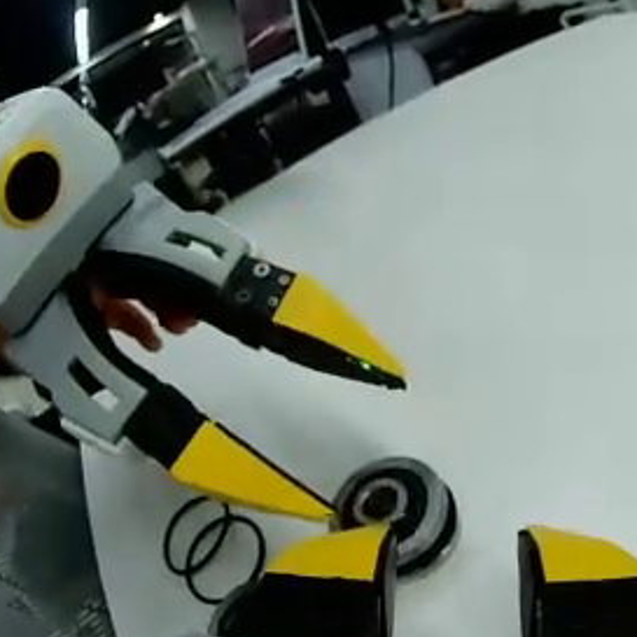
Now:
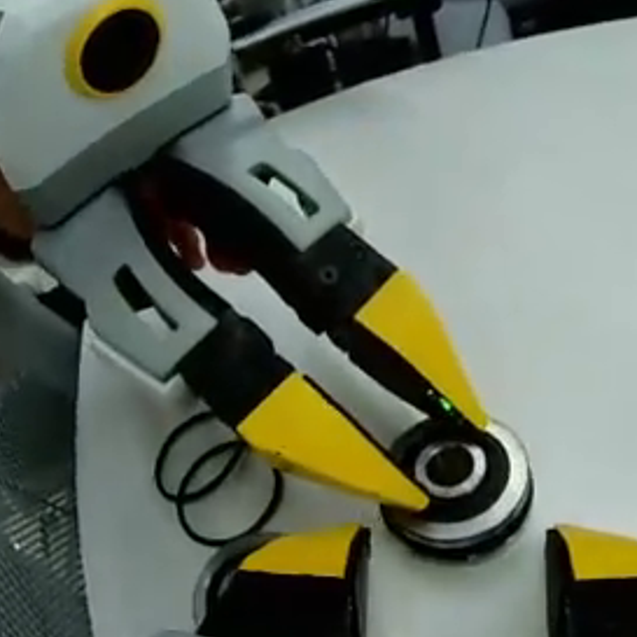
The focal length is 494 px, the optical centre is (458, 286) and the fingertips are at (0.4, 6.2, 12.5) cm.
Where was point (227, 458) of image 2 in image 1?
[219, 531]
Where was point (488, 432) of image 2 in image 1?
[408, 467]
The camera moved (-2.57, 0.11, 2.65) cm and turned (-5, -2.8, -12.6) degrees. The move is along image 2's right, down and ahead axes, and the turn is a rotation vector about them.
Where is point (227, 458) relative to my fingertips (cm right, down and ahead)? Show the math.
Match in image 1: (219, 531)
Lens distortion: too large to triangulate
Depth by eye ~ 16.1 cm
Right of the camera ~ -8.6 cm
Down from the camera ~ 6.4 cm
Offset = (right, down, depth) - fingertips = (-8.6, 6.4, 16.1) - (0.4, 6.2, 12.5) = (-9.0, 0.2, 3.6) cm
Would the fingertips close on that exact spot? no
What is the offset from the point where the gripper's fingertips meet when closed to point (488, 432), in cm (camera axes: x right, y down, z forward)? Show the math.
Match in image 1: (408, 467)
Lens distortion: small
Without the rotation = (408, 467) rotated by (5, 2.8, 12.6) degrees = (401, 407)
Disparity in x = 401 - 488 = -87 px
Pixels from centre = 401 - 458 = -57 px
Depth = (focal length * move right - pixels from centre * move ahead) / disparity = (494 * (-2.57) - (-57) * 2.65) / (-87) = (-1269.58 - (-151.05)) / (-87) = -1118.53 / (-87) = 12.9 cm
Right of the camera = (x - centre x) * depth / focal length = (488 - 458) * 12.9 / 494 = 0.8 cm
Down from the camera = (y - centre y) * depth / focal length = (432 - 286) * 12.9 / 494 = 3.8 cm
Offset = (right, down, depth) - fingertips = (0.8, 3.8, 12.9) - (0.4, 6.2, 12.5) = (0.4, -2.4, 0.4) cm
Would the fingertips close on that exact spot? no
